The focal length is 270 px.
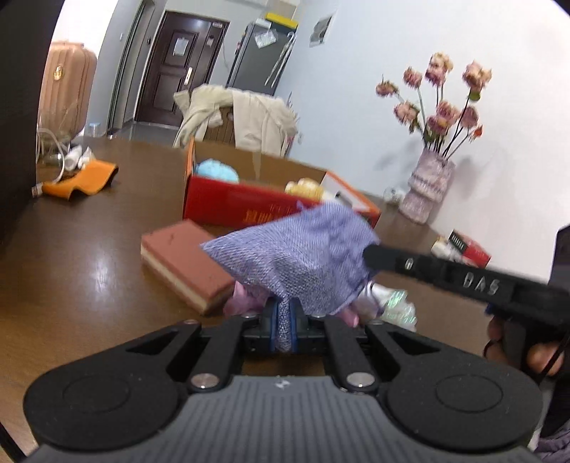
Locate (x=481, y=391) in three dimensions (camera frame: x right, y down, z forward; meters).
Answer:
(0.049, 0.038, 0.043)

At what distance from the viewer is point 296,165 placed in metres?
0.582

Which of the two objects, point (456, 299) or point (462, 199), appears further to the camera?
point (462, 199)

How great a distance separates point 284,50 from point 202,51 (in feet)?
6.548

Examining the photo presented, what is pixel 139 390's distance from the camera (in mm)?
49

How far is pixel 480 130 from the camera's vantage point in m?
0.522

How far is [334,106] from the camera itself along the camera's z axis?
1526 mm

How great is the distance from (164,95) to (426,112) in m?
4.320

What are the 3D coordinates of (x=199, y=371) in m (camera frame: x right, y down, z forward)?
(-0.023, 0.036, 0.062)

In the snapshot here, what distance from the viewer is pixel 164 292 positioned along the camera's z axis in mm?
229

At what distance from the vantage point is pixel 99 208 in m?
0.296

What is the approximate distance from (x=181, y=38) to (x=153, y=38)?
1.575ft

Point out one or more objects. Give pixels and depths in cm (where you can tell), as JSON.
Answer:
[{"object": "flower vase", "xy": [425, 188], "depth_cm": 74.0}, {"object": "brown sponge block", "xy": [185, 260], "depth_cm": 23.2}, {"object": "purple knit cloth", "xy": [302, 256]}, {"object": "box", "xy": [242, 203], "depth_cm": 35.0}]

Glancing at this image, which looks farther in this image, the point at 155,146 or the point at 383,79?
the point at 383,79

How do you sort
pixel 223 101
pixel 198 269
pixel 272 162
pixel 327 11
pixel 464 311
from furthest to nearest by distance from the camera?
pixel 327 11 → pixel 223 101 → pixel 272 162 → pixel 464 311 → pixel 198 269

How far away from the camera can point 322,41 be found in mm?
1749

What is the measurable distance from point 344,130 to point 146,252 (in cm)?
141.1

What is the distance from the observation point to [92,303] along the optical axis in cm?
18.1
